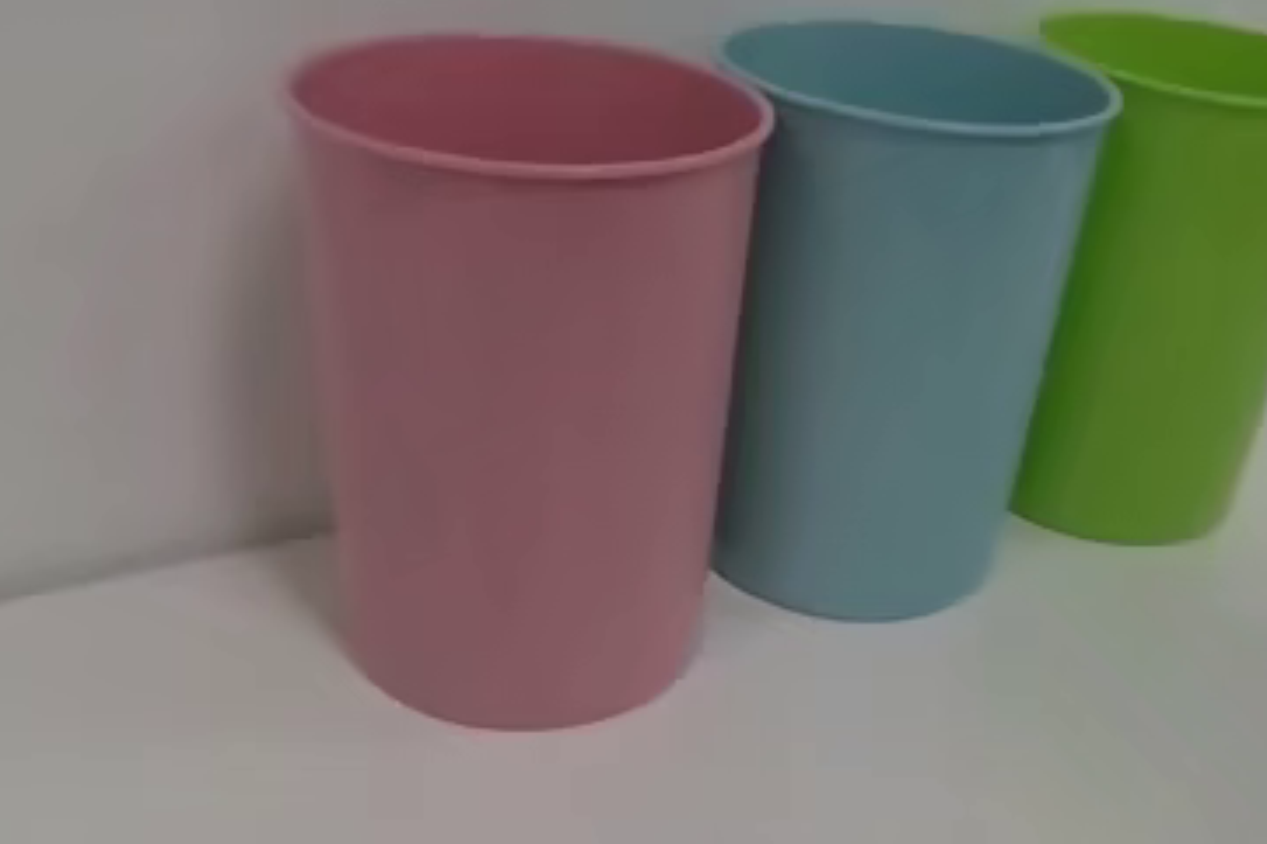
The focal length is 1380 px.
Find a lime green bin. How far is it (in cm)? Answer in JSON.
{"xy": [1216, 194], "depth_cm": 59.4}
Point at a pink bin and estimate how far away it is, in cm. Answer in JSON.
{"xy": [530, 320], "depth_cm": 43.7}
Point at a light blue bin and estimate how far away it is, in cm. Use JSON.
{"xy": [915, 239], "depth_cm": 51.4}
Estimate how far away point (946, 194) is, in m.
0.50
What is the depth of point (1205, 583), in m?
0.67
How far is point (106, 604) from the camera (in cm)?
57.7
